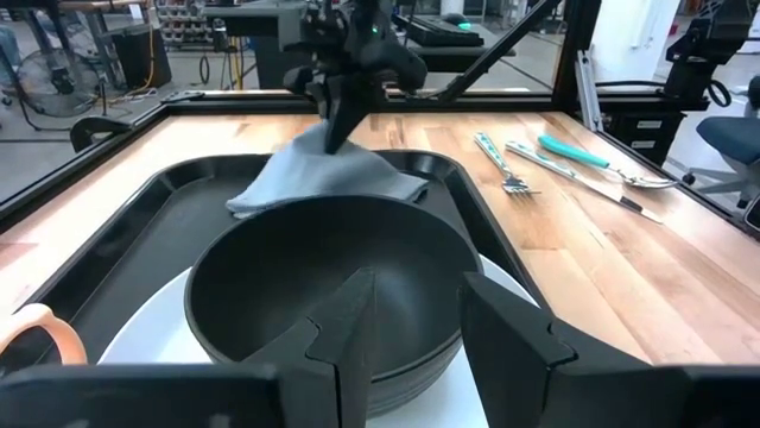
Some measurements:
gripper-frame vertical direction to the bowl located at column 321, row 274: down
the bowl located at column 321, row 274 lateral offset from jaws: 5.5cm to the left
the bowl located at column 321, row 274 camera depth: 27.4cm
